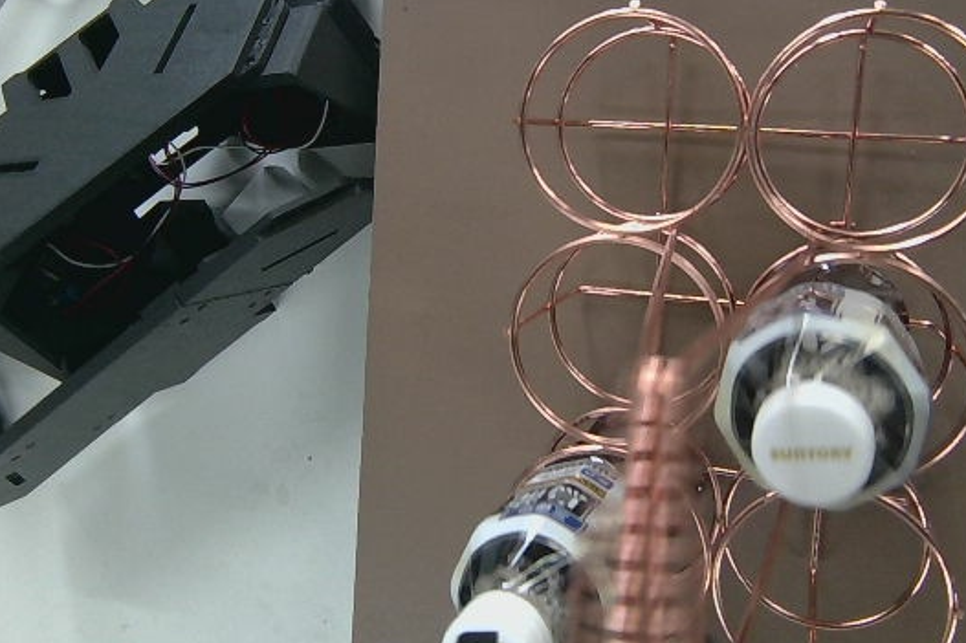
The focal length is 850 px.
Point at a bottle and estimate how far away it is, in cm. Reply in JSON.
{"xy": [822, 411], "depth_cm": 25.1}
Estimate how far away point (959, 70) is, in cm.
40.3
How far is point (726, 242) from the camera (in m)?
0.435
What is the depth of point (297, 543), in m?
0.616
